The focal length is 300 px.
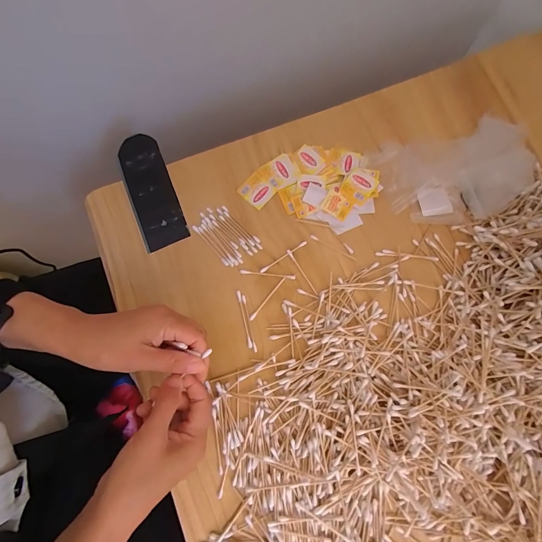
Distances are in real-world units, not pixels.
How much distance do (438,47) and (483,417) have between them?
73.9 centimetres

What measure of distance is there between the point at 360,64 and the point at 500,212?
1.511 feet

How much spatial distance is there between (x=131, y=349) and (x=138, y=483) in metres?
0.100

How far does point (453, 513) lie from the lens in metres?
0.314

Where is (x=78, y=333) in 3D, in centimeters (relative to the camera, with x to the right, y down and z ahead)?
(-16.2, 5.3, 26.3)

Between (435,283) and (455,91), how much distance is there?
304 mm

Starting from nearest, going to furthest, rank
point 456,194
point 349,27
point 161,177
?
point 456,194 < point 161,177 < point 349,27

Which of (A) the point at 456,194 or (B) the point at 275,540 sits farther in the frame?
(A) the point at 456,194

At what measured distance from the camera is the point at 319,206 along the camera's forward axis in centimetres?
40.3

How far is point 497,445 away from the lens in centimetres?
31.7

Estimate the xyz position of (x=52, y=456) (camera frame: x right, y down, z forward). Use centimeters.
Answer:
(-20.1, 17.2, 28.9)

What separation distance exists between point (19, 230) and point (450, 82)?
0.928 metres

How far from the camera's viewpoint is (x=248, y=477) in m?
0.341

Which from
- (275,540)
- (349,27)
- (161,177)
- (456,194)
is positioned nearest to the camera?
(275,540)

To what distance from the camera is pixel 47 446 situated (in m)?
0.290

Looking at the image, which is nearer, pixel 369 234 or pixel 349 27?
pixel 369 234

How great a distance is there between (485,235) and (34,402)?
1.739ft

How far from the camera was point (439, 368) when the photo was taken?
34.3 cm

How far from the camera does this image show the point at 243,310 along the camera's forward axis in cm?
38.1

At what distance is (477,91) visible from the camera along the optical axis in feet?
1.450

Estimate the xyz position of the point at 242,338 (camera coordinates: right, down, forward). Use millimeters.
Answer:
(-34, 84, 375)

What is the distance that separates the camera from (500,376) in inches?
12.68

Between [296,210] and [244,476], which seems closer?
[244,476]
